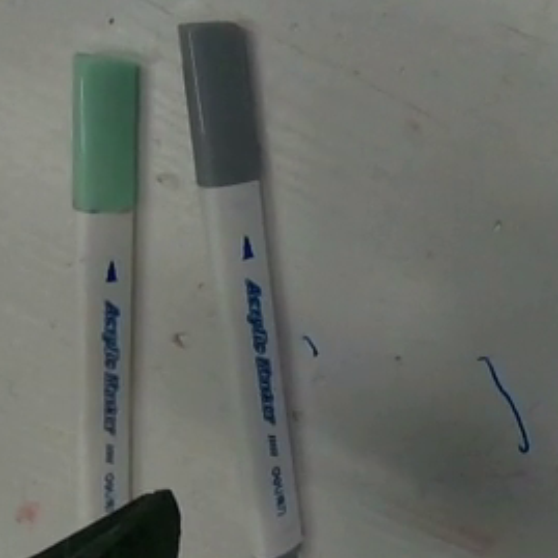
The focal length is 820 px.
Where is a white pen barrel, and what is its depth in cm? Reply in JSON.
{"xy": [231, 208], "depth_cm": 16.6}
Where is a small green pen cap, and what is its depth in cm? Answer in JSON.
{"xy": [106, 84], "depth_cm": 16.3}
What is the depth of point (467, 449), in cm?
18.0
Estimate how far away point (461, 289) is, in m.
0.168
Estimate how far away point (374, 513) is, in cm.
19.1
